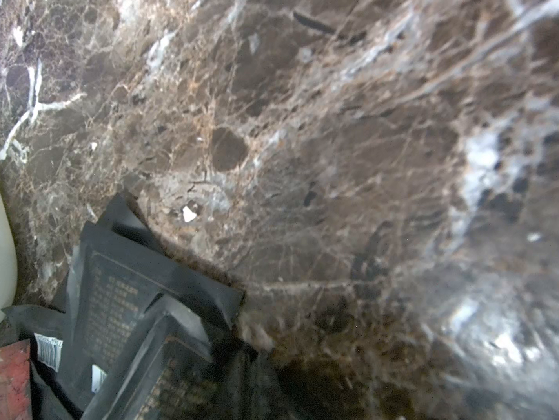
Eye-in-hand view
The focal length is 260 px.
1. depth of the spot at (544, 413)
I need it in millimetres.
74 millimetres
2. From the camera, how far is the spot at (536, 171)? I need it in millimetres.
74 millimetres
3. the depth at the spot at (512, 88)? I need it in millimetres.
75 millimetres
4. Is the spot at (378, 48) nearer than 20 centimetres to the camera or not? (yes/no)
yes
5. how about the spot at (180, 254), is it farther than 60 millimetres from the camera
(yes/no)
yes
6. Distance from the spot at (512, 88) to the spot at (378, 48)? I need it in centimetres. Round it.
3 centimetres
